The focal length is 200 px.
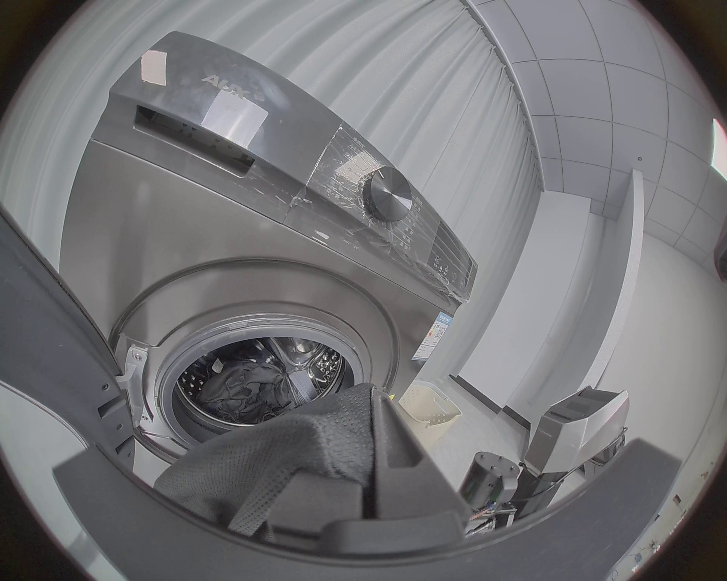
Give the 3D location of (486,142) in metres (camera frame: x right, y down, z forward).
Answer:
(0.873, -1.033, 1.036)

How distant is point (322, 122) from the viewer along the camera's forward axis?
14.9 centimetres

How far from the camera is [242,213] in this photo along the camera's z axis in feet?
0.482

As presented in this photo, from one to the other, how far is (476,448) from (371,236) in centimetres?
168.5

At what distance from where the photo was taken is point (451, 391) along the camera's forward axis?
186.2 cm

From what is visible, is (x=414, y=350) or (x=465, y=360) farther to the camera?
(x=465, y=360)

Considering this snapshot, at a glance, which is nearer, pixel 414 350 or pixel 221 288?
pixel 221 288

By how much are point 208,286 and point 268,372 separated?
31.5cm

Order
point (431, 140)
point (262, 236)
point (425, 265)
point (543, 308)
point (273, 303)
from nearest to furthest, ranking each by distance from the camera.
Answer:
point (262, 236), point (273, 303), point (425, 265), point (431, 140), point (543, 308)

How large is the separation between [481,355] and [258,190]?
2.569 m

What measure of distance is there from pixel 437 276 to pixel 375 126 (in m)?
0.752

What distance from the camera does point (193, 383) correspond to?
38.5 centimetres

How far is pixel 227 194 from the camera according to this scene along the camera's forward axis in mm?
134

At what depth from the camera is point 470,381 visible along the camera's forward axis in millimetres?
2053

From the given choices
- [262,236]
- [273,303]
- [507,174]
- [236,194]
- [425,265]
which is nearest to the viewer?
[236,194]

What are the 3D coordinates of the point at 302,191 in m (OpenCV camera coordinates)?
(-0.054, -0.088, 0.161)

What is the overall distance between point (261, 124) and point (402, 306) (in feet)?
0.921

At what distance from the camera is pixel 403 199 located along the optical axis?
208mm

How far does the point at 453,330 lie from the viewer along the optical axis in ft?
5.337

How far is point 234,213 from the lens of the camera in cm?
14.3

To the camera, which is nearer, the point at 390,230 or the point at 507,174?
the point at 390,230

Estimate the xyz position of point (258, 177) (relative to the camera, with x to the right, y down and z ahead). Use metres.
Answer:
(-0.088, -0.095, 0.140)

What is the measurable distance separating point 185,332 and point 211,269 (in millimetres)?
77
